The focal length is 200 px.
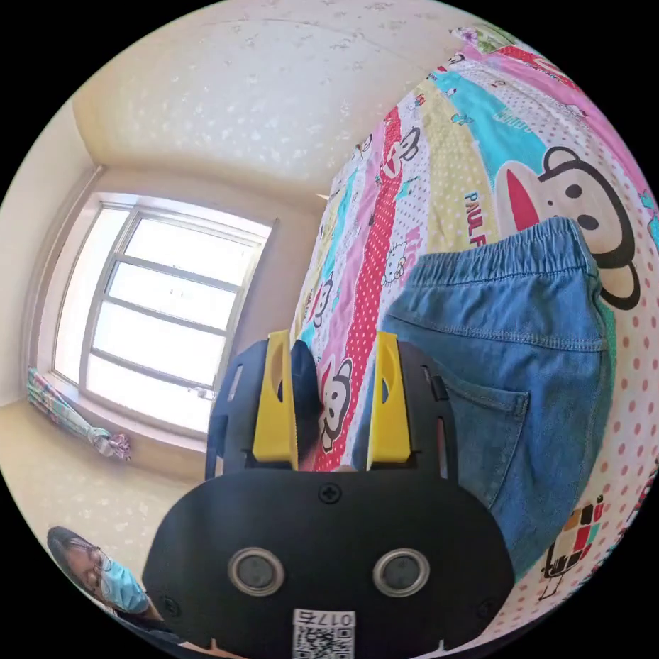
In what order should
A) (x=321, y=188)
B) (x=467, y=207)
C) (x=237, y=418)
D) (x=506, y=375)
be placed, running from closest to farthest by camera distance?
(x=237, y=418) < (x=506, y=375) < (x=467, y=207) < (x=321, y=188)

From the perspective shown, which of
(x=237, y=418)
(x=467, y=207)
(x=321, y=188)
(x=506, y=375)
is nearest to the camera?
(x=237, y=418)

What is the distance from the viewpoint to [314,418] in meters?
0.472

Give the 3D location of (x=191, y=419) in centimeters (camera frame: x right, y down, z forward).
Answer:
(-112.0, 71.3, 127.5)

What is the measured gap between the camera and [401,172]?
41.7 centimetres

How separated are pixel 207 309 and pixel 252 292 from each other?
1.426 feet

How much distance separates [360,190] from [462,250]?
2.085ft

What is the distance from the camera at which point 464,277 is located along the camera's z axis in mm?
184

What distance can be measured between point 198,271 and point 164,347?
0.680 m

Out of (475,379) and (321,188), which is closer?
(475,379)

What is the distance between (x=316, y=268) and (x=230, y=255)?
1.088 m

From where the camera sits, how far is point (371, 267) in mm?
445

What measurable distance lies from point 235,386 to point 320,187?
1638 millimetres

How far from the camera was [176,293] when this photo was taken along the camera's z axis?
4.362 ft

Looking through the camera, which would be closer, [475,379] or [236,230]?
[475,379]

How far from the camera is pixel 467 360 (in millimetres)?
161

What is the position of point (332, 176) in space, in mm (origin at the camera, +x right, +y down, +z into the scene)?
(20, -1083, 1179)

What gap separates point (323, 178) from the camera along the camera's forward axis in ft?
3.950

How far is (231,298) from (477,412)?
169.5 cm

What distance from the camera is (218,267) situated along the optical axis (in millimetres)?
1492

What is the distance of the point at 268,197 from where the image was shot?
1445 millimetres

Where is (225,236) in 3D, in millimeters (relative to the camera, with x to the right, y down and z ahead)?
(-915, -827, 1511)

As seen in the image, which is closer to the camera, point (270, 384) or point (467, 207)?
point (270, 384)
